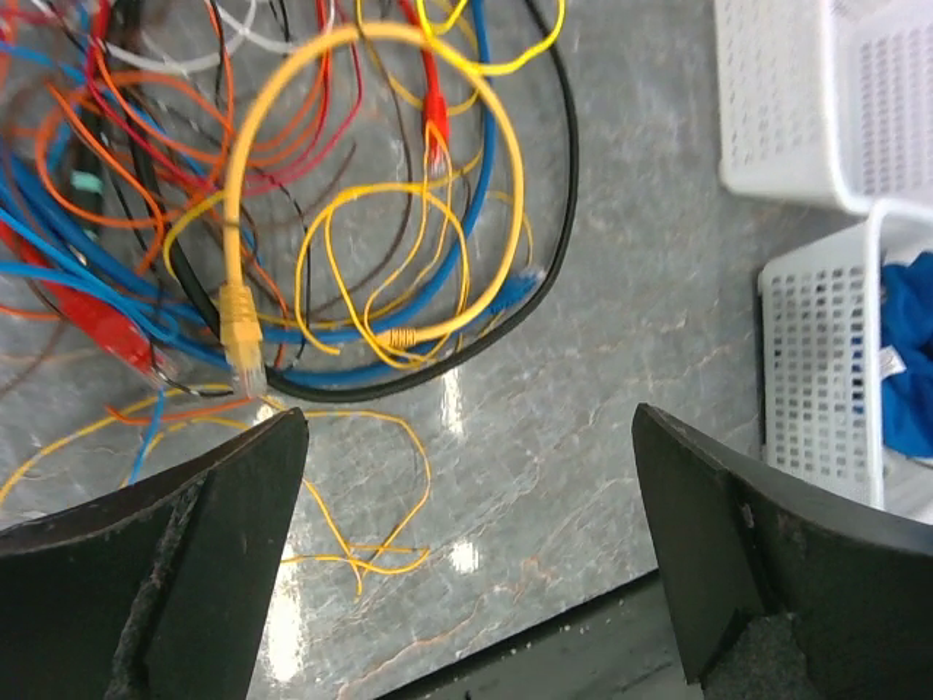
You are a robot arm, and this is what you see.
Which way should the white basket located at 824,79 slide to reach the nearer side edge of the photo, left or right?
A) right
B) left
A) right
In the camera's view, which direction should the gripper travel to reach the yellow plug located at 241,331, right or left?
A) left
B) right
A) left
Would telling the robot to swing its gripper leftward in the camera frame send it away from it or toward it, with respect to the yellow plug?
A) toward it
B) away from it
A) toward it
